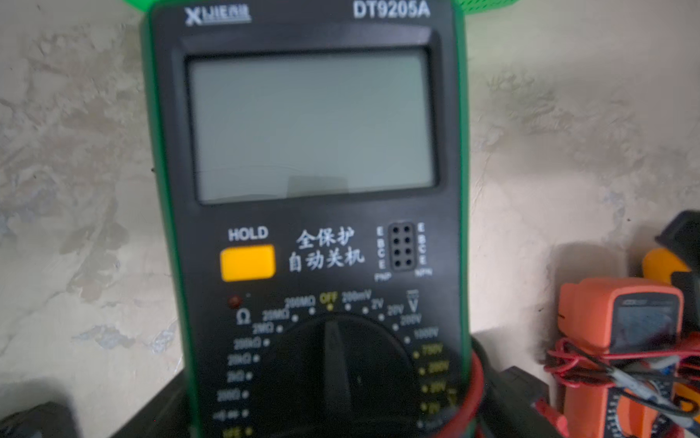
**Question:** I want to know how far the spot at (614, 170) is from the camera. [mm] Format: JSON
**Answer:** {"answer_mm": 269}

**Question:** Estimate the distance that separates the spot at (98, 96) and the spot at (554, 195). [mm] Format: JSON
**Answer:** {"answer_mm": 404}

**Question:** Report the depth value at the spot at (555, 365). [mm] Format: JSON
**Answer:** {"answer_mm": 235}

**Question:** how far away is the spot at (98, 96) from the camera in this shot
[mm] Format: JSON
**Answer:** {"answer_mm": 195}

**Question:** camera to the spot at (215, 340) distance pls
[mm] Format: JSON
**Answer:** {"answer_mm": 65}

**Question:** depth from camera for the spot at (198, 71)
[mm] Format: JSON
**Answer:** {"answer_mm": 64}

**Question:** farther from camera: the spot at (554, 195) than the spot at (86, 168)? Format: JSON
**Answer:** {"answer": true}

**Question:** How far apart are the spot at (555, 365) and the spot at (614, 170) in real space, point to point? [mm] Format: JSON
**Answer:** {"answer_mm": 189}

